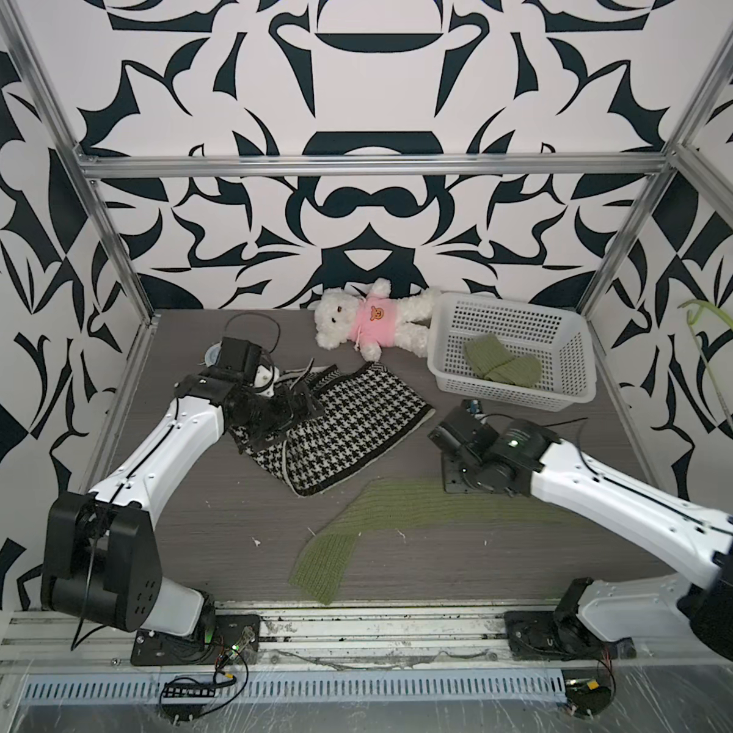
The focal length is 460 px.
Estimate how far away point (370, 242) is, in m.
1.105
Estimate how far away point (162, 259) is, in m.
1.138
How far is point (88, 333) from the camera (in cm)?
100.7
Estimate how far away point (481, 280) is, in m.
1.207
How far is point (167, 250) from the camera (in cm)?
112.0
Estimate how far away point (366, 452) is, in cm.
94.2
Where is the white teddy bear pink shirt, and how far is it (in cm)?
(375, 320), 109.4 cm
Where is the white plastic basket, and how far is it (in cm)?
(457, 321), 115.8 cm
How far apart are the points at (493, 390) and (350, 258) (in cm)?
46.5
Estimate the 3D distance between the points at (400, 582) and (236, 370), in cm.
47.6
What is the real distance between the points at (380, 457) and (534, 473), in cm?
45.6
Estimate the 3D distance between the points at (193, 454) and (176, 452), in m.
0.034
